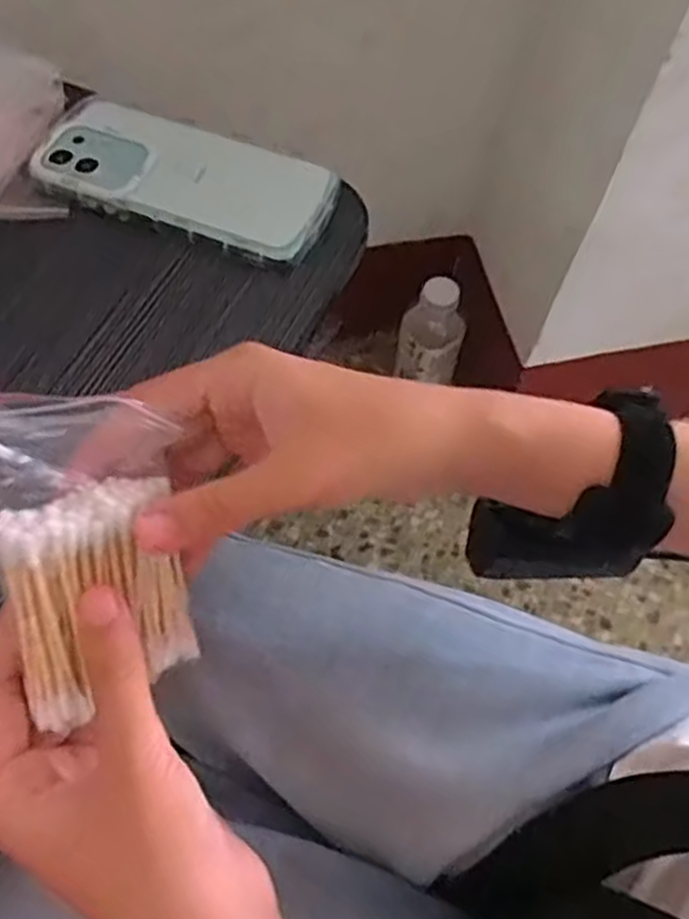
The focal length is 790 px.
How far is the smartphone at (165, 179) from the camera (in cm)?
44.8
